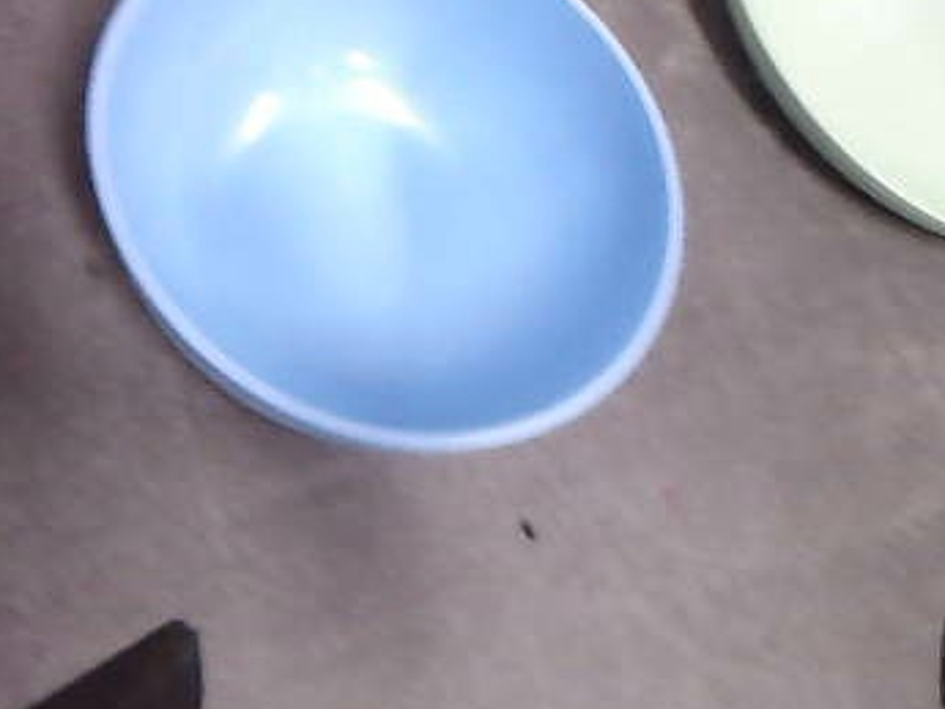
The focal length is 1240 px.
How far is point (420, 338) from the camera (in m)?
0.317
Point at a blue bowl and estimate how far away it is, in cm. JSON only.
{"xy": [387, 173], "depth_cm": 33.0}
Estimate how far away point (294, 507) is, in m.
0.301
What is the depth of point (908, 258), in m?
0.408
